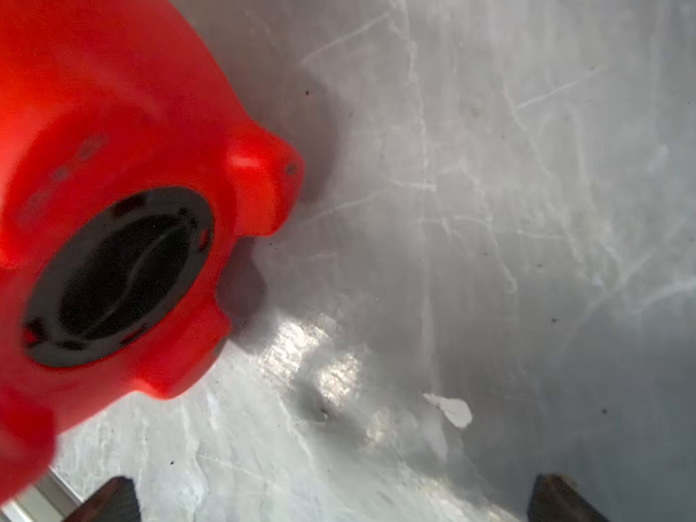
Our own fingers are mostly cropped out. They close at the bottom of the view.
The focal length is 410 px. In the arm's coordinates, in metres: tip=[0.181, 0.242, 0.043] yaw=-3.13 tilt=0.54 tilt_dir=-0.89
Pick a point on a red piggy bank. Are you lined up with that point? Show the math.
Red piggy bank: pixel (21, 168)
Where the gripper would land: (374, 438)
Gap right in the image ≈ -0.029 m
Gap up in the image ≈ 0.064 m
Image right, in the arm's axes = (cos(yaw), sin(yaw)) = (cos(-3.13), sin(-3.13)) = (-1.000, -0.012)
Image up, in the arm's axes = (-sin(yaw), cos(yaw)) = (0.012, -1.000)
Move = gap right · image right + gap up · image up = -0.029 · (-1.000, -0.012) + 0.064 · (0.012, -1.000) = (0.030, -0.064) m
Target = tip + move = (0.181, 0.242) + (0.030, -0.064) = (0.211, 0.178) m
Distance to move = √(0.030² + (-0.064)²) = 0.071 m
Lined up (within 0.02 m)? 0.071 ≥ 0.02, so no
